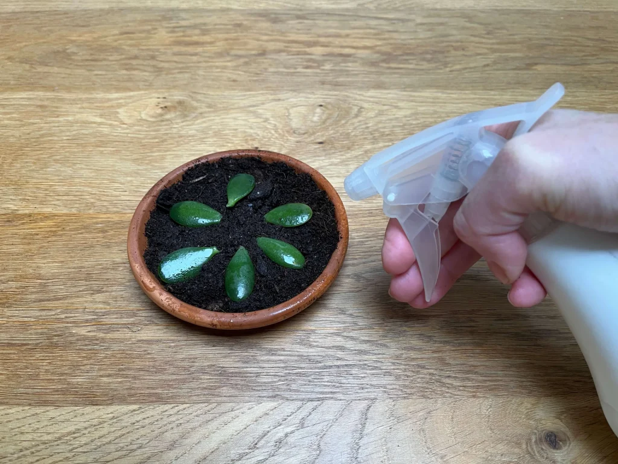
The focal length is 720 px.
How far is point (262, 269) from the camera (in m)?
0.388
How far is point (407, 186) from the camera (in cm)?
34.7
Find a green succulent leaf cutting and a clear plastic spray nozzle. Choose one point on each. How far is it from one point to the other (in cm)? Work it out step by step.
Green succulent leaf cutting: at (184, 263), depth ≈ 38.7 cm
Clear plastic spray nozzle: at (439, 172), depth ≈ 34.0 cm
Offset in the image plane ≈ 13.6 cm
Depth offset = 38.7 - 34.0 = 4.7 cm
Total distance = √(offset in the image plane² + depth offset²) = √(13.6² + 4.7²) = 14.4 cm
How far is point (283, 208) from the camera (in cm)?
41.3
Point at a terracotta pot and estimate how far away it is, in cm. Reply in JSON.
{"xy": [231, 316], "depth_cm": 36.1}
